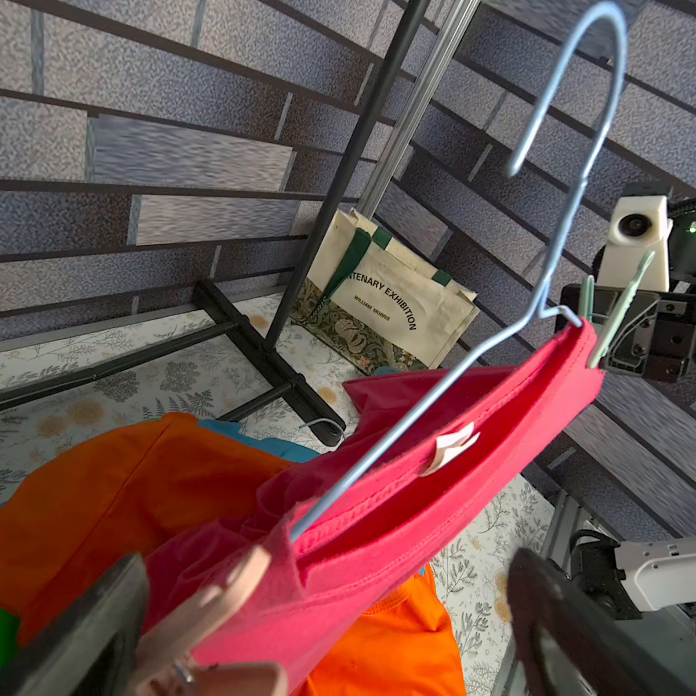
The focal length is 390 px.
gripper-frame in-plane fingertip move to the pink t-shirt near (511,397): Right by 10 cm, then down by 3 cm.
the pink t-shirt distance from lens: 21 cm.
